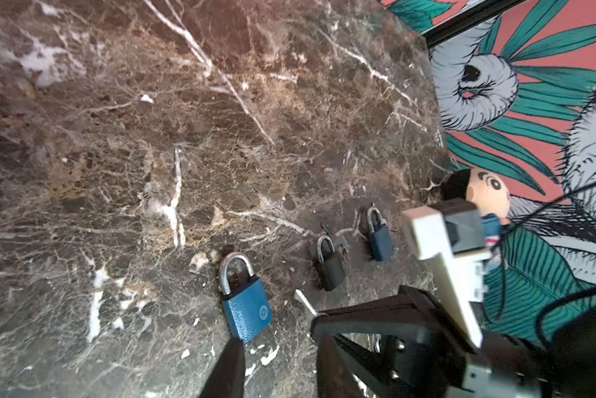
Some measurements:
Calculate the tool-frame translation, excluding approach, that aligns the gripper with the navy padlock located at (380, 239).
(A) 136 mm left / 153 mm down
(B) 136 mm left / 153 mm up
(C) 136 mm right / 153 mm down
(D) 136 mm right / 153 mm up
C

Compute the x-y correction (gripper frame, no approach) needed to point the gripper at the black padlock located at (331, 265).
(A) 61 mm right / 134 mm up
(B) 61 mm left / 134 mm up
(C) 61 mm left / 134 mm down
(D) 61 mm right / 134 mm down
D

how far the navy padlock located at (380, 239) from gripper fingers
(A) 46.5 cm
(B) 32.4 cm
B

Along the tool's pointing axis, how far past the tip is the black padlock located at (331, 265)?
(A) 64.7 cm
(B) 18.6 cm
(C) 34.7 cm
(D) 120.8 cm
B

